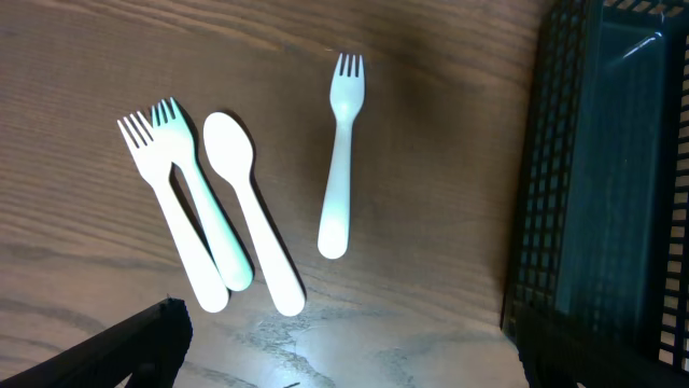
point [360, 236] z distance from camera ... 26.6 centimetres
camera-to-point [337, 223] distance ... 26.1 centimetres
point [311, 138] depth ... 27.4 centimetres
point [433, 229] distance from lens ... 26.7 centimetres
point [242, 212] range from camera ... 26.5 centimetres
point [198, 101] distance from lens ... 27.6 centimetres
depth to point [116, 248] ... 26.4 centimetres
